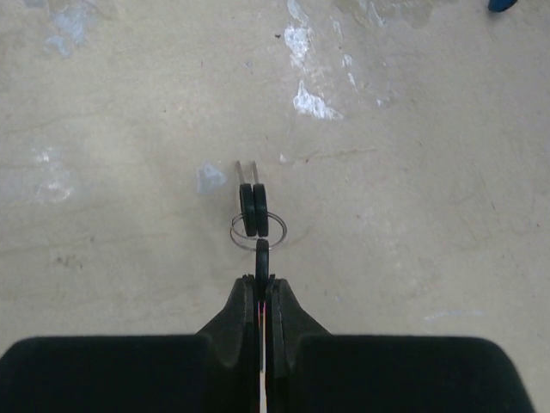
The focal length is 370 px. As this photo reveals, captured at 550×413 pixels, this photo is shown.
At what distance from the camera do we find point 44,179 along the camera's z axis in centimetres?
19.5

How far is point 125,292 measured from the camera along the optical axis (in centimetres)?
19.9

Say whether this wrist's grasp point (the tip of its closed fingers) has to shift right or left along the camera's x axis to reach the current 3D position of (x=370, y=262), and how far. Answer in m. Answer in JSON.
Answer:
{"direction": "right", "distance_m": 0.059}

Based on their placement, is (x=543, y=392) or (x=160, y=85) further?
(x=543, y=392)

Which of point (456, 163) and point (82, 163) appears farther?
point (456, 163)

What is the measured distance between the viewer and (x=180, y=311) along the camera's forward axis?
0.201 meters

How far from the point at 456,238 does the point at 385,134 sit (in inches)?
2.90

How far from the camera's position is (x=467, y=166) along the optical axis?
0.720 ft

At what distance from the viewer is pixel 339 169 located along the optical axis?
0.212 metres

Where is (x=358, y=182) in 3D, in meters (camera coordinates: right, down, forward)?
(0.047, -0.013, 0.213)

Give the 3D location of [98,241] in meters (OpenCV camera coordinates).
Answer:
(-0.095, 0.019, 0.197)

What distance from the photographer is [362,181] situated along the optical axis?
0.213m

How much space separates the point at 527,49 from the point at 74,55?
0.260 meters

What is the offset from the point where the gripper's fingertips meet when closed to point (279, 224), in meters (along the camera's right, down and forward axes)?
(0.007, -0.018, 0.060)

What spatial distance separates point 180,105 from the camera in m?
0.203

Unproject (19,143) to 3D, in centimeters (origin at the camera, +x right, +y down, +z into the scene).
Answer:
(-13.6, -3.3, 19.4)

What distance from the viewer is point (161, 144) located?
0.202 meters

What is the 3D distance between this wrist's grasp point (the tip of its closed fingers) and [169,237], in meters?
0.076

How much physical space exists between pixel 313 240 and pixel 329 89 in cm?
8.5

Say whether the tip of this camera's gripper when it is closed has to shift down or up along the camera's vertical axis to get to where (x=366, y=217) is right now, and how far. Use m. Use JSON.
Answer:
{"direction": "up", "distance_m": 0.022}

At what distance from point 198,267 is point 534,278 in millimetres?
198

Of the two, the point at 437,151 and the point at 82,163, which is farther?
the point at 437,151

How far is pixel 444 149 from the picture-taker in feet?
0.716

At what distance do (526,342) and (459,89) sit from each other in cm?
15.5

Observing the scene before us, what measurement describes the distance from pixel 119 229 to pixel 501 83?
0.773ft
